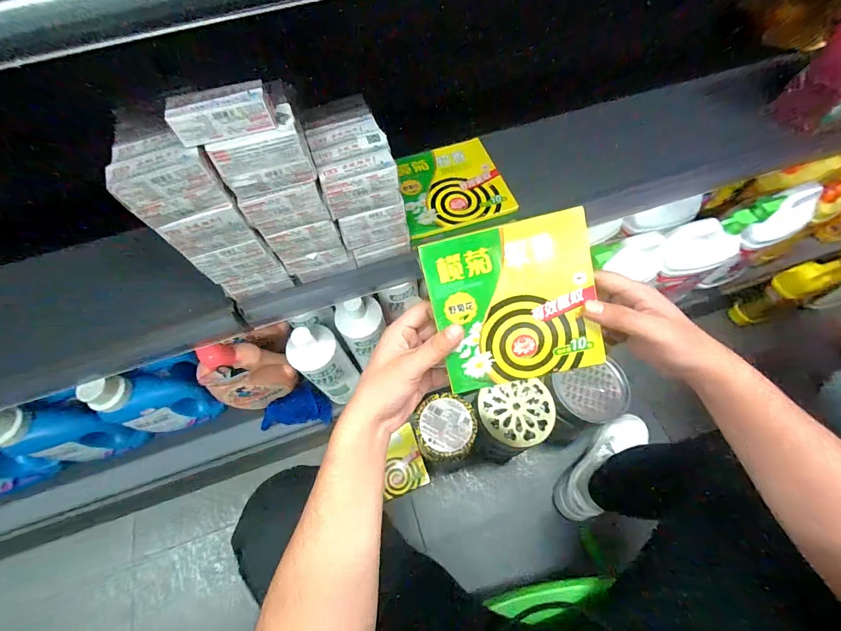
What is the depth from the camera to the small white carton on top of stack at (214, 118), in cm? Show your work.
Edge pixels: (168, 124), (270, 102)
Physical size across the view ≈ 7.5 cm
Apparent size = √((270 - 168)² + (124 - 102)²) = 104 px
Focal length ≈ 360 px
Distance from the camera = focal length × physical size / apparent size = 360 × 7.5 / 104 = 26.0 cm
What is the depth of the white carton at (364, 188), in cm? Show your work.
Edge pixels: (323, 195), (398, 174)
Physical size across the view ≈ 7.3 cm
Apparent size = √((398 - 323)² + (195 - 174)²) = 78 px
Distance from the camera = focal length × physical size / apparent size = 360 × 7.3 / 78 = 33.7 cm
